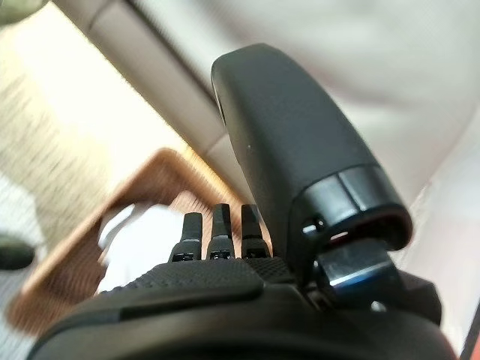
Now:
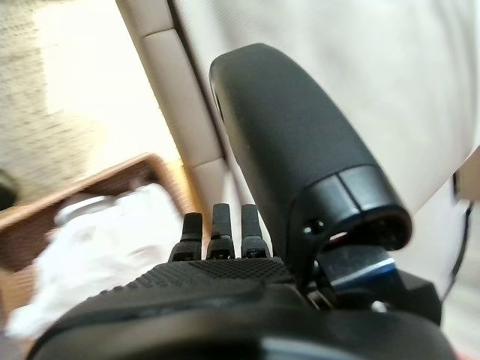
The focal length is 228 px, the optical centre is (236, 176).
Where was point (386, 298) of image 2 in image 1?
on the gripper
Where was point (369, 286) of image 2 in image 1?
on the gripper
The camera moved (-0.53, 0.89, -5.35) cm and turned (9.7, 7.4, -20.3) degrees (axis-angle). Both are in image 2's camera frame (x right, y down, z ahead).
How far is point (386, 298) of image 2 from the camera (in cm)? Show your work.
Same point in image 1: it moves with the camera, so can't triangulate
Depth by eye ≈ 5.1 cm
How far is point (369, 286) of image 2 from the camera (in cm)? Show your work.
Same point in image 1: it moves with the camera, so can't triangulate
Depth by eye ≈ 5.1 cm
